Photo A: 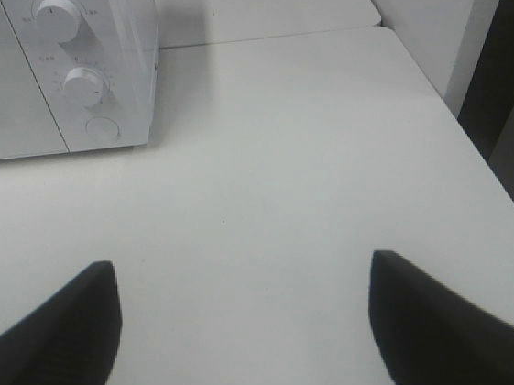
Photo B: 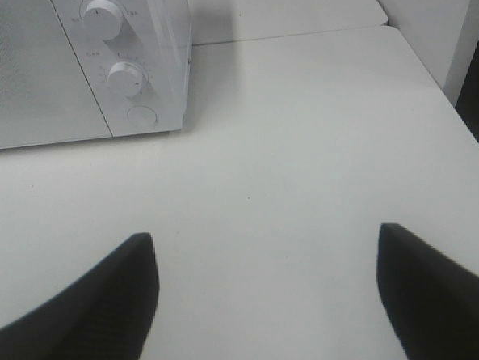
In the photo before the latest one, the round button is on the left.
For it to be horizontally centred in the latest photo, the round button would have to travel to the right.
